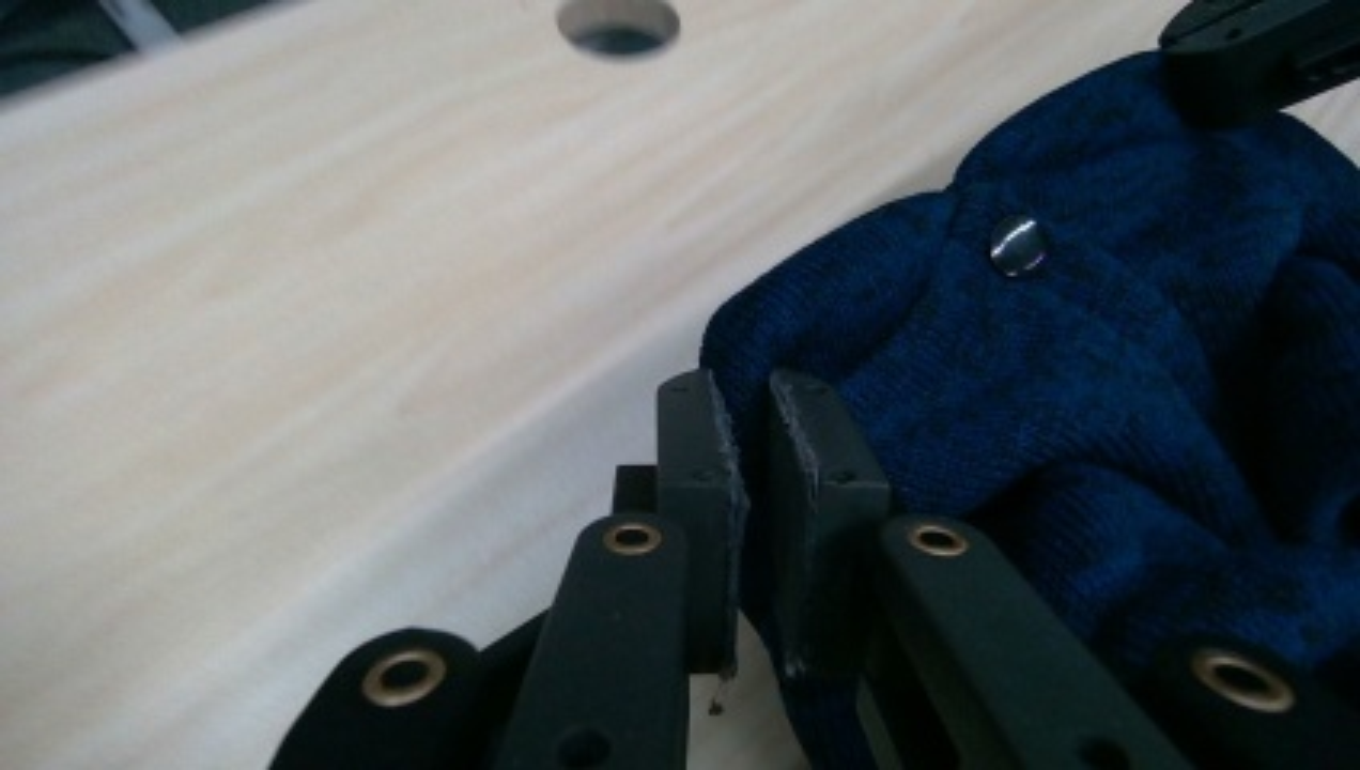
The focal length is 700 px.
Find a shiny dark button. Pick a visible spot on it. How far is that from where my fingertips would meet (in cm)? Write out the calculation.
Where the fingertips would meet: at (739, 431), depth ≈ 11.4 cm
Shiny dark button: at (1018, 245), depth ≈ 13.8 cm
Ahead = object depth − fingertip depth = 13.8 − 11.4 = 2.4 cm
Right of the fingertips ≈ 5.8 cm
Down from the fingertips ≈ -3.5 cm
Total distance = √(ahead² + right² + down²) = √(2.4² + 5.8² + (-3.5)²) = 7.2 cm
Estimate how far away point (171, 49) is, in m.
0.250
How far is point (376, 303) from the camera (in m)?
0.204
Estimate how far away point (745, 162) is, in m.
0.246
